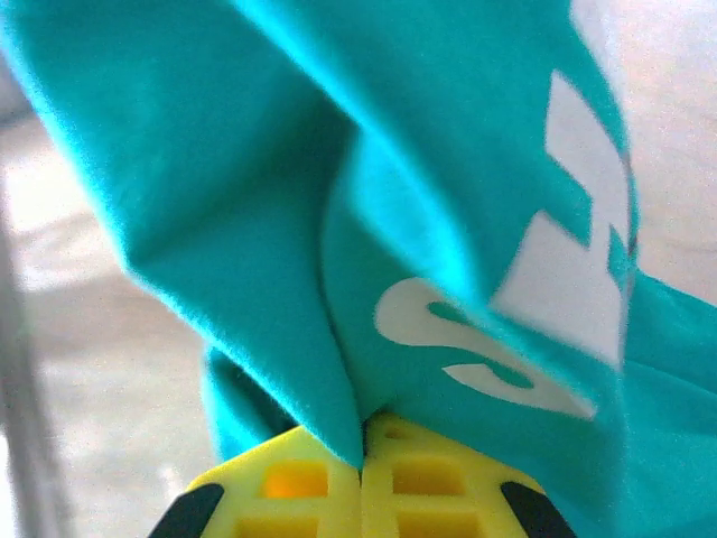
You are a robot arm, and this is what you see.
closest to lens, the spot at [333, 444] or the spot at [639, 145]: spot at [333, 444]
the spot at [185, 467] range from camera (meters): 0.276
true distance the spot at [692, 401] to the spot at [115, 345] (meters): 0.373
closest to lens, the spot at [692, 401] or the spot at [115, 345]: spot at [692, 401]
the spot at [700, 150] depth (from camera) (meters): 0.339
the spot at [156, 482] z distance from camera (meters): 0.274
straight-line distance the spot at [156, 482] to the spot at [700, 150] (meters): 0.458
